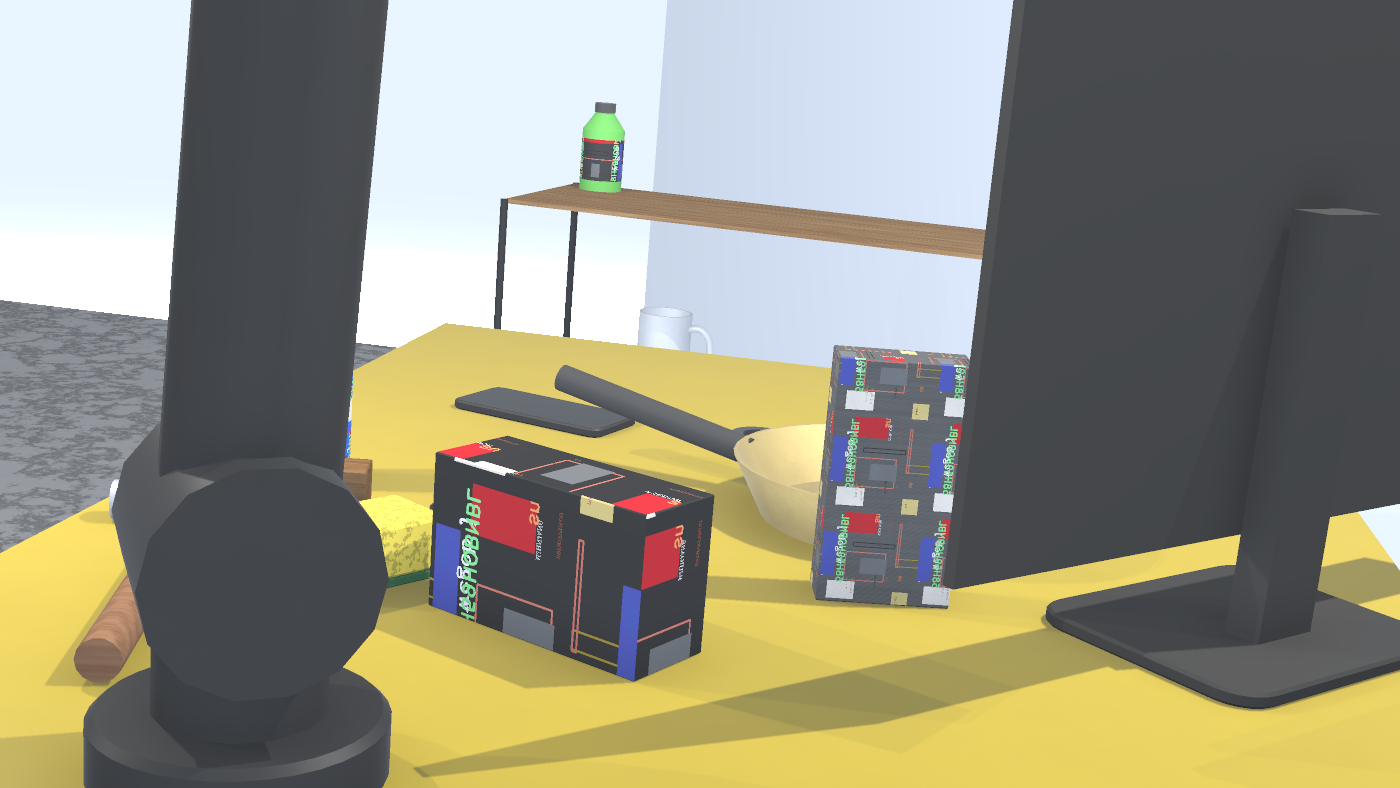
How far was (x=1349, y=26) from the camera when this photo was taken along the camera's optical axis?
1.005 metres

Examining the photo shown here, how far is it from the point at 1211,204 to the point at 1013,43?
7.54 inches

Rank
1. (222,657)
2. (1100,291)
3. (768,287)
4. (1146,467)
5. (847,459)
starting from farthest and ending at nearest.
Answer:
(768,287)
(847,459)
(1146,467)
(1100,291)
(222,657)

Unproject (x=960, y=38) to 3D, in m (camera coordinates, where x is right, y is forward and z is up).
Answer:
(0.724, 4.680, 0.988)

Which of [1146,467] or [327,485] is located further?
[1146,467]

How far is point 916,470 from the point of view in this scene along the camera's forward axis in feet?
3.534

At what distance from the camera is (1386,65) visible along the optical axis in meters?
1.037

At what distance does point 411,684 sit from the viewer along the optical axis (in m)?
0.912

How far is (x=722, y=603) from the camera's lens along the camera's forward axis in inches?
42.34

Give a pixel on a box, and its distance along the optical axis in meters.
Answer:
(888,476), 1.078 meters

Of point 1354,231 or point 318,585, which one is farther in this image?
point 1354,231

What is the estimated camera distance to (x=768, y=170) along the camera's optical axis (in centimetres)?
559.0

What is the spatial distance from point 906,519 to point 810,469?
0.279 m

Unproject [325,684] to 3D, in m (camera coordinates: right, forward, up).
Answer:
(-0.173, 0.778, -0.134)

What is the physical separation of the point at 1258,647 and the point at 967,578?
0.248m

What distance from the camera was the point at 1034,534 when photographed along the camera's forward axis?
0.941 meters

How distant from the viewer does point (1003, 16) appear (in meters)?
4.517

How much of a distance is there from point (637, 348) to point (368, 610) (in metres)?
1.111
